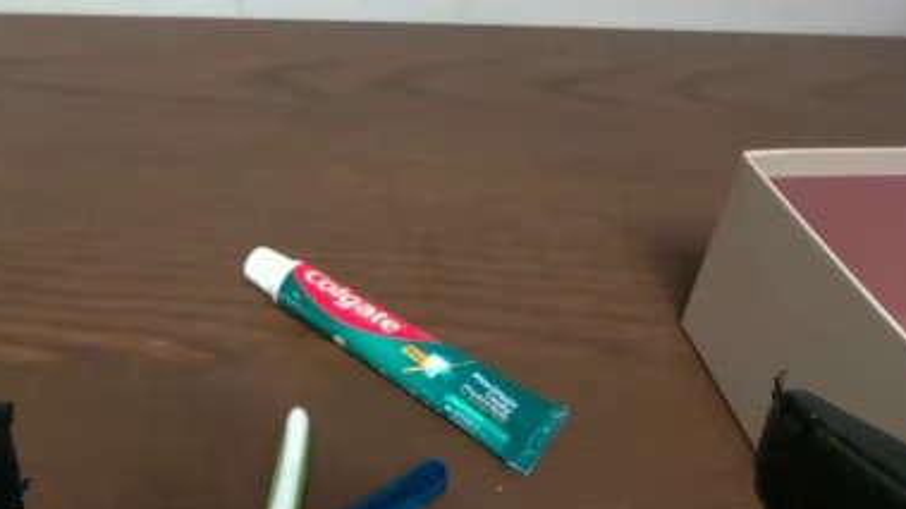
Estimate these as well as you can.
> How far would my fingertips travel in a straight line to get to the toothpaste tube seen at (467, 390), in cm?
Approx. 20.6 cm
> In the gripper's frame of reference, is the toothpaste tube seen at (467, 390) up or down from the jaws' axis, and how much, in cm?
Down: 13.3 cm
